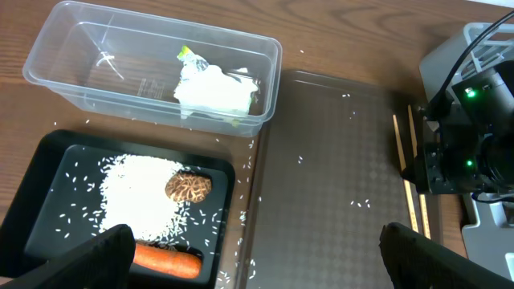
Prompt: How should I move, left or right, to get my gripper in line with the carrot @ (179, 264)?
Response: Left.

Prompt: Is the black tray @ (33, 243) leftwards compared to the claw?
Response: Yes.

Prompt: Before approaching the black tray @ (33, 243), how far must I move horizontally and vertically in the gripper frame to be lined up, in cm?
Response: Left by 29.9 cm and down by 19.6 cm.

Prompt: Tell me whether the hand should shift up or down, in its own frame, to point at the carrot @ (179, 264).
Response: Down.

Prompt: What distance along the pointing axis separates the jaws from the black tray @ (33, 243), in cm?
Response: 17.8 cm.

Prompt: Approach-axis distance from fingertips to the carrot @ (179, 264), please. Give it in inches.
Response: 6.3 in.

